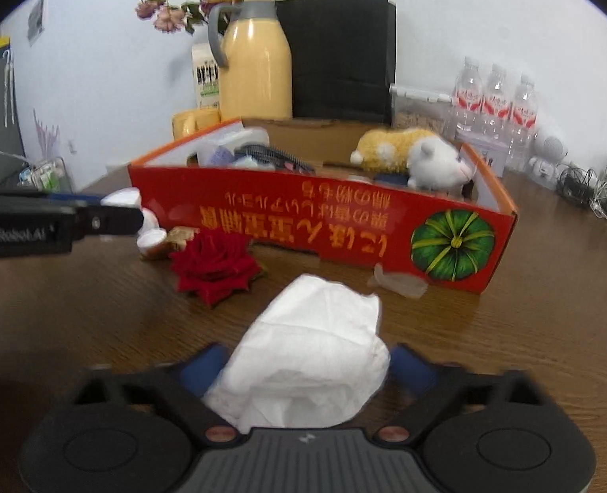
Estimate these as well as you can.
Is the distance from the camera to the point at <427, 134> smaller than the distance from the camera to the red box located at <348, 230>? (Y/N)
N

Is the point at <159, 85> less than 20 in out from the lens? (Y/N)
N

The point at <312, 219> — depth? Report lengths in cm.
about 20.6 cm

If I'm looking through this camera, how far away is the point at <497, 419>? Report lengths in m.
about 0.048 m

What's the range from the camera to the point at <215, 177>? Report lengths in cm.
about 21.1 cm

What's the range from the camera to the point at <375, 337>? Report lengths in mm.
about 138 mm

